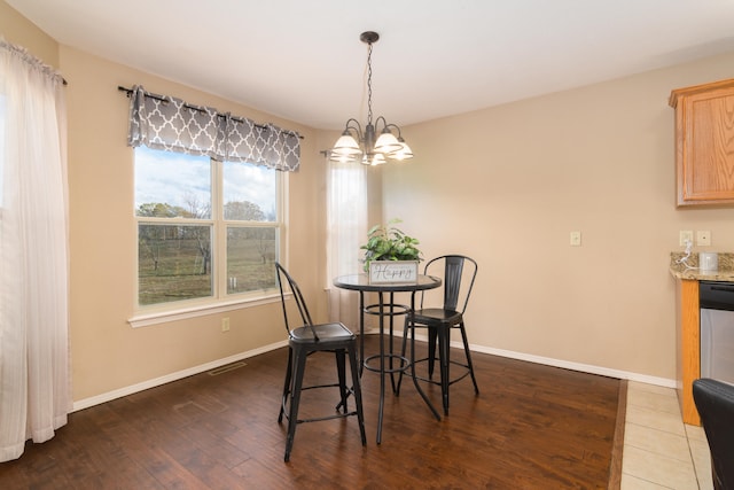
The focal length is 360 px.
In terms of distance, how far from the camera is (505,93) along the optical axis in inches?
128

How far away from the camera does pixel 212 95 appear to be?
10.6 ft

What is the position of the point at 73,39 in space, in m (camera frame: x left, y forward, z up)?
(1.89, 2.34, 1.32)

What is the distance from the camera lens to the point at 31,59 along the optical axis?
2.03 meters

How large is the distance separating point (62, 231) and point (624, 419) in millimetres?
3679

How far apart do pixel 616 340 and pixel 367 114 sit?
3.08m

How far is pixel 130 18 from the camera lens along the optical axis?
2137 mm

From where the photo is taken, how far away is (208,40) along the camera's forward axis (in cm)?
238

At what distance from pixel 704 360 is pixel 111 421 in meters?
3.64

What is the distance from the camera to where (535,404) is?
251 cm

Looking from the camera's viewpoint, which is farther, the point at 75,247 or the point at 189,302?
the point at 189,302

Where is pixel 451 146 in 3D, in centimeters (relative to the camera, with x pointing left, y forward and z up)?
(-89, 385, 104)

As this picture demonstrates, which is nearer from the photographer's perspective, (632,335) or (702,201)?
(702,201)

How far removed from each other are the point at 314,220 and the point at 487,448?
2912mm

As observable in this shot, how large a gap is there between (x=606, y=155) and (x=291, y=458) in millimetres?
3201

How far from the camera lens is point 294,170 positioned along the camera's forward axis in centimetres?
391

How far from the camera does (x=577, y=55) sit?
2584mm

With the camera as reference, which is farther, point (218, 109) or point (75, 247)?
point (218, 109)

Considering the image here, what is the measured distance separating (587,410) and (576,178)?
73.0 inches

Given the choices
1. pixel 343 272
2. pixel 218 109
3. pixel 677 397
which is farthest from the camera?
pixel 343 272

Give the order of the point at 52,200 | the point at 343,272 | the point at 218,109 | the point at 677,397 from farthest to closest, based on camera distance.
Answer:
the point at 343,272 → the point at 218,109 → the point at 677,397 → the point at 52,200

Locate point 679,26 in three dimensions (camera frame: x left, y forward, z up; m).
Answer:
(-1.92, 2.24, 1.34)

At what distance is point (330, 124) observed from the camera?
4.10 meters
